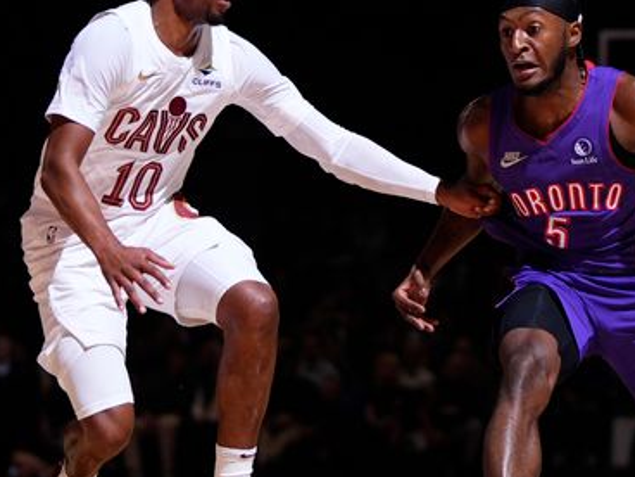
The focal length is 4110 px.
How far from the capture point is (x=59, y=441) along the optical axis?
1116 inches

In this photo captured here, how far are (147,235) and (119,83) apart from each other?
618mm

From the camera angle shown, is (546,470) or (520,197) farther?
(546,470)

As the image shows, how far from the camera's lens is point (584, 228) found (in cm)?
1124

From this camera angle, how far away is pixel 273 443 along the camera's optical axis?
2767 centimetres

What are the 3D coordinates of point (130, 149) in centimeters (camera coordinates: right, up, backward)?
(-53, 25, -1173)

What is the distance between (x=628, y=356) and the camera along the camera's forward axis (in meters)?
11.2

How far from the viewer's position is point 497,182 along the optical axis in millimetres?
11440

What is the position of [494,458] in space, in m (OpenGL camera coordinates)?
(0.44, -0.55, -10.33)

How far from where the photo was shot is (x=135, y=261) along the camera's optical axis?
10.8 meters

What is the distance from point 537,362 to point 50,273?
1824 millimetres

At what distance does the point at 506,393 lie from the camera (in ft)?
34.7

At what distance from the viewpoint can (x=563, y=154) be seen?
1107cm

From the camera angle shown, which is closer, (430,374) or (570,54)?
(570,54)

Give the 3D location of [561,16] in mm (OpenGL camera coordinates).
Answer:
(661, 600, -11132)

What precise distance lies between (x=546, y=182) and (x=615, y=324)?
427mm

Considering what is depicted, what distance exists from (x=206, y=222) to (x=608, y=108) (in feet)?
5.25

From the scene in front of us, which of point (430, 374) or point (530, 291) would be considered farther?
point (430, 374)

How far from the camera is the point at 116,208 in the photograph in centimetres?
1182

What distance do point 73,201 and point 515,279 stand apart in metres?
1.34

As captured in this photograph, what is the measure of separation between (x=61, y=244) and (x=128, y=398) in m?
0.60
